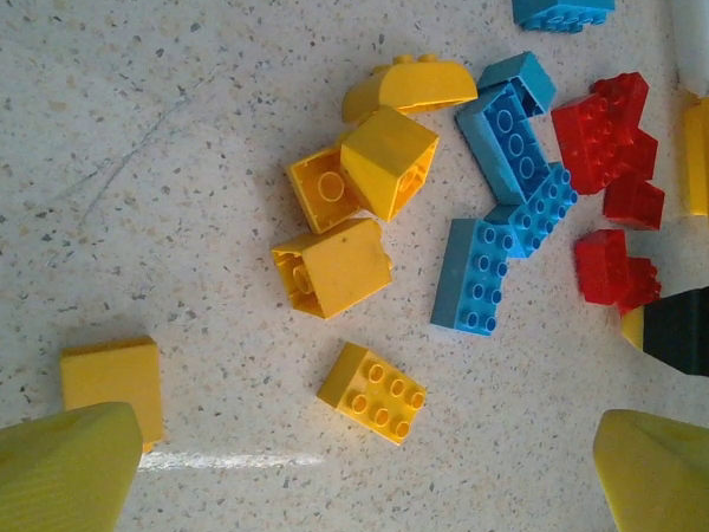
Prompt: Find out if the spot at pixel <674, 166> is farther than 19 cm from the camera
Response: yes

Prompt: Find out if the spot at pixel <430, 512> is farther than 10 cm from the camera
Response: yes

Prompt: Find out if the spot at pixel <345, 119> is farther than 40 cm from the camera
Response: no

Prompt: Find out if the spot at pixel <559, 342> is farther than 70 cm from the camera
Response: no

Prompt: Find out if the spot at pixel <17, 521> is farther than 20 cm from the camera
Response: no

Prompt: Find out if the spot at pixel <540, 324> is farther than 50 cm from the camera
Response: no

